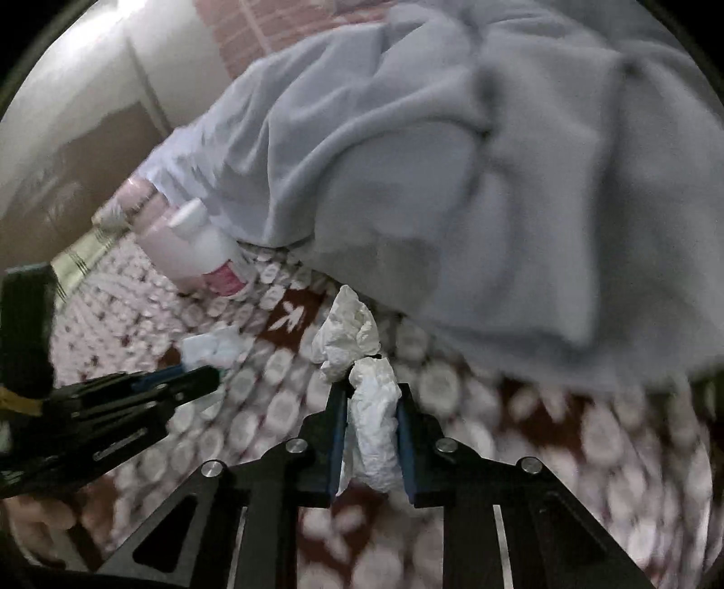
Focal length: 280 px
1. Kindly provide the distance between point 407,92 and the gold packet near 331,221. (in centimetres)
Not in the image.
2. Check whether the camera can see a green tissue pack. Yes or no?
No.
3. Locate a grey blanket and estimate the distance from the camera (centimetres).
452,181, 9.9 cm
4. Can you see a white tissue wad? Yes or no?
Yes.
